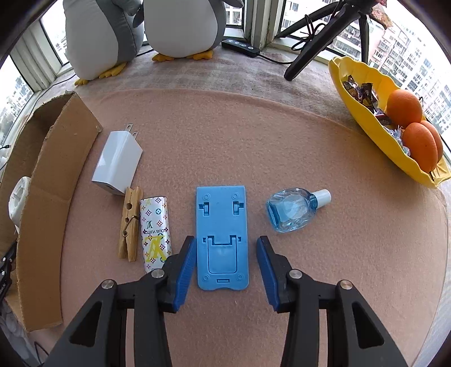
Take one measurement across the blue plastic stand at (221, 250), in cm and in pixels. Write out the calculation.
Real size ≈ 7.4 cm
Endpoints: (220, 186), (223, 288)
Size in pixels = sqrt((223 - 220)^2 + (288 - 186)^2) = 102 px
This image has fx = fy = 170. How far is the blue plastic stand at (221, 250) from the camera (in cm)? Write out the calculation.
Distance from the camera = focal length * real size / size in pixels = 170 * 7.4 / 102 = 12.3 cm
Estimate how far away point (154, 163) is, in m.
0.15
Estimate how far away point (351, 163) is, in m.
0.15
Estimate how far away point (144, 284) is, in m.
0.07
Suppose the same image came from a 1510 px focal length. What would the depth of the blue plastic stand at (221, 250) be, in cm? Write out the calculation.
Distance from the camera = focal length * real size / size in pixels = 1510 * 7.4 / 102 = 109.5 cm
